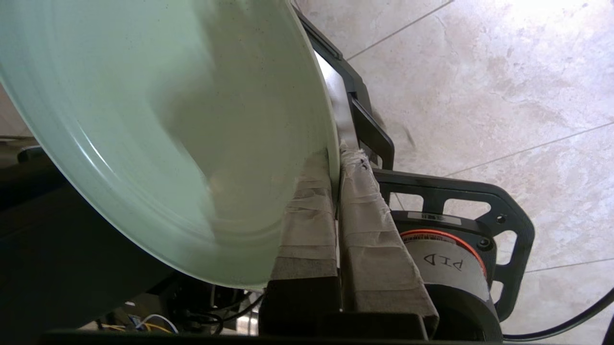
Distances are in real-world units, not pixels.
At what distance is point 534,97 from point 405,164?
0.905 feet

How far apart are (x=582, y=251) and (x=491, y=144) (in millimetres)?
350

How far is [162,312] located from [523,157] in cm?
70.9

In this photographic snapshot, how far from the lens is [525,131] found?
61.2 cm

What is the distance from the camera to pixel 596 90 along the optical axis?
1.794 ft

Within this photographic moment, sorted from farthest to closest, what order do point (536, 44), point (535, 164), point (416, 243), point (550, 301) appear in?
point (550, 301) → point (535, 164) → point (536, 44) → point (416, 243)

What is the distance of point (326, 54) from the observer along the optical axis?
1.376 feet

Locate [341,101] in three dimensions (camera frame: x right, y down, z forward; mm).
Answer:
(48, -104, 451)

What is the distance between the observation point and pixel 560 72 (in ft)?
1.798

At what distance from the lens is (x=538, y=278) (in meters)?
0.775

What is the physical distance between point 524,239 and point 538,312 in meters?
0.793

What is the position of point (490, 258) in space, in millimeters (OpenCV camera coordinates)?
(144, 67, 244)

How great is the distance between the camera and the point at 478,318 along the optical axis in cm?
18.5

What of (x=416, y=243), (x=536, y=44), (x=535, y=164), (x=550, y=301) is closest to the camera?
(x=416, y=243)

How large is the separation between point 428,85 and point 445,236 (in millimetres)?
464

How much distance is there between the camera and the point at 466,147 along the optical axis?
0.663 meters

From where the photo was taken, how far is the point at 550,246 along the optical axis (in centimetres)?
72.0

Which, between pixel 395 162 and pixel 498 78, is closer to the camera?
pixel 498 78

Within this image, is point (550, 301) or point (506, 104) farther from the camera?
point (550, 301)

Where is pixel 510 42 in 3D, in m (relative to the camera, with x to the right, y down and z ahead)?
(0.360, -0.233, 0.547)

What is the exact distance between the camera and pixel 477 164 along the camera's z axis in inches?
26.54

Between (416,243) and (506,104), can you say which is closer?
(416,243)

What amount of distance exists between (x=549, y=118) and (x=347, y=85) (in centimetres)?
43.4
